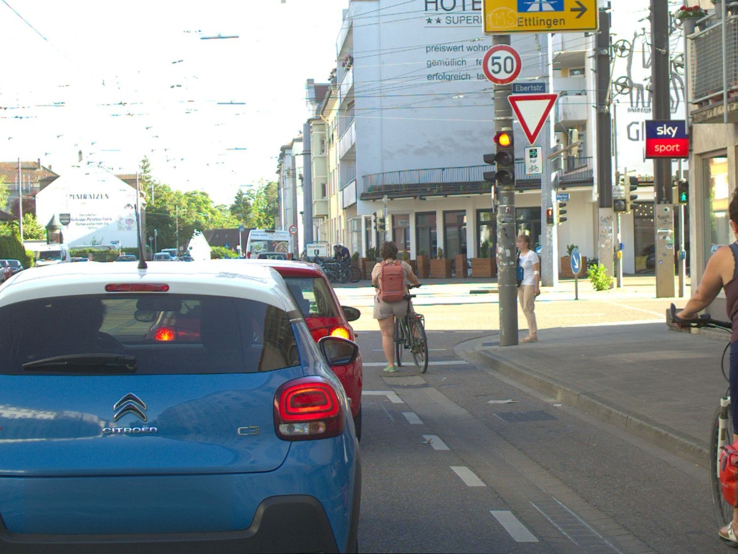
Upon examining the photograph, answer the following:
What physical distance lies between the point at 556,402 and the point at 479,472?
4.90 m

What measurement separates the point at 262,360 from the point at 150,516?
71cm

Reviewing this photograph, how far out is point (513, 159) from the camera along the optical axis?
74.3m

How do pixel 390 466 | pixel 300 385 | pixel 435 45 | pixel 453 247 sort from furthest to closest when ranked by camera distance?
pixel 435 45, pixel 453 247, pixel 390 466, pixel 300 385

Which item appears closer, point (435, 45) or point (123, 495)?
point (123, 495)

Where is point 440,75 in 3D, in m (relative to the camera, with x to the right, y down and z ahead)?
(3.35, -9.34, 73.93)

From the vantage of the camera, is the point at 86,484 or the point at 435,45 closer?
the point at 86,484

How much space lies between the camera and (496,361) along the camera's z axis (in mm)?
21373

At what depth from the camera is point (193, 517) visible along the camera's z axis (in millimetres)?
5537

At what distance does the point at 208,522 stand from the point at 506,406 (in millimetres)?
10401

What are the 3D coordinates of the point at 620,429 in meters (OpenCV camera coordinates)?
(2.13, 1.28, 13.39)

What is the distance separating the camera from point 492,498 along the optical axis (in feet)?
32.5

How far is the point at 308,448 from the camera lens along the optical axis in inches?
228

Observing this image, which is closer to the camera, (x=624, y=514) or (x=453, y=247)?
(x=624, y=514)

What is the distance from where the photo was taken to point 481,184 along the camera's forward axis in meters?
66.6

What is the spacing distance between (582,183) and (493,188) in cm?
432

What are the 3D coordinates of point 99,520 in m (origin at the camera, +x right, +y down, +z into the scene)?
(-0.94, 0.84, 5.51)

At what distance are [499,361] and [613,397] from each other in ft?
20.8

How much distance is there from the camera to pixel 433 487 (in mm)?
10345

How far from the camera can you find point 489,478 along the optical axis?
10.9 metres

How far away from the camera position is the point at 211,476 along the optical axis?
18.3 feet

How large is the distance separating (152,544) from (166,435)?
38cm

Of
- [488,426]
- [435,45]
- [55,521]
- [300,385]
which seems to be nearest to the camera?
[55,521]
